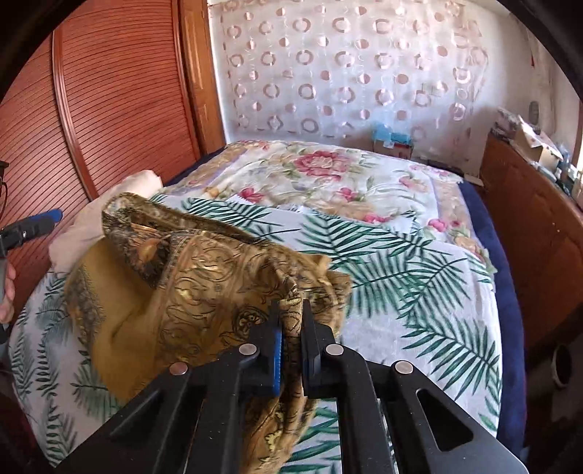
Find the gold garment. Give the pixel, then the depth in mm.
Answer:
[204, 276], 151 mm

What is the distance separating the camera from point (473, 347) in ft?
0.469

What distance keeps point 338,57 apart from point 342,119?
531 millimetres

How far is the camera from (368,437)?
0.130 feet

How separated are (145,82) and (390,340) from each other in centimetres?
120.0

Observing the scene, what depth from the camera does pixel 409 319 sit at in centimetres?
17.0

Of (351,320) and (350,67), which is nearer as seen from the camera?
(351,320)

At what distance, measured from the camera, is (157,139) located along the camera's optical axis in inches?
33.62

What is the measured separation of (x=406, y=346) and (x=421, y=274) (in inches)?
3.21

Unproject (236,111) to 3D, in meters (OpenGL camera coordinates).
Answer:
(-0.499, 1.296, -1.803)

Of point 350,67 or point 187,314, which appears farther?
point 350,67

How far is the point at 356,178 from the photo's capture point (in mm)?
873

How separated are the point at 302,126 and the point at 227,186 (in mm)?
1206

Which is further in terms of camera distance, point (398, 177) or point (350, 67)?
point (350, 67)

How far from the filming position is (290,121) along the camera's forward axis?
1.716m

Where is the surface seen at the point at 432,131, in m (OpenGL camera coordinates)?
(1.075, 0.906, -1.303)

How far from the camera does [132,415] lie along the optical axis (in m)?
0.041

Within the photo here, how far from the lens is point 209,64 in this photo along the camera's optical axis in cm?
143.5
